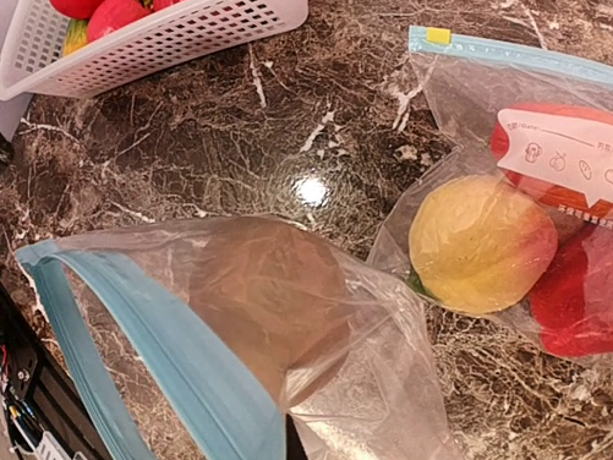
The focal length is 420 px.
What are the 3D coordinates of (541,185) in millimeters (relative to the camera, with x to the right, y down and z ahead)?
(108, -20, 172)

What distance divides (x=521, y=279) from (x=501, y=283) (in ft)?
0.039

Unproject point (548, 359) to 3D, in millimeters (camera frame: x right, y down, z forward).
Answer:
(156, 82, 230)

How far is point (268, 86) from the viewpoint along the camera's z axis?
334 mm

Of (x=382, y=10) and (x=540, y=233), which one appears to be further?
(x=382, y=10)

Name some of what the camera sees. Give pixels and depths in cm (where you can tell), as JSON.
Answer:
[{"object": "zip-top bag", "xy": [256, 329]}, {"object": "counter", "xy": [256, 133], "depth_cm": 33.0}, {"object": "white lattice basket", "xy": [195, 29], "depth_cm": 29.3}]

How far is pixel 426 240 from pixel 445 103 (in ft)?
0.408

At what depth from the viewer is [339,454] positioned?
0.244m

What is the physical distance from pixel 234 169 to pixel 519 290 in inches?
9.05

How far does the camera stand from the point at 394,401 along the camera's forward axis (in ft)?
0.785

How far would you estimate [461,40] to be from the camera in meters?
0.220

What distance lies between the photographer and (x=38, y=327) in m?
0.388

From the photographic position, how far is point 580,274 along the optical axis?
0.173 meters

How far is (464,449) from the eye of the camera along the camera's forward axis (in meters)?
0.237

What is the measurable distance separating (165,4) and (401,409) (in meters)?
0.343

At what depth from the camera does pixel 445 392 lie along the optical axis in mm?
249

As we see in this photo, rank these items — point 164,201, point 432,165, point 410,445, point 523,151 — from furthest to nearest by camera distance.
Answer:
1. point 164,201
2. point 432,165
3. point 410,445
4. point 523,151
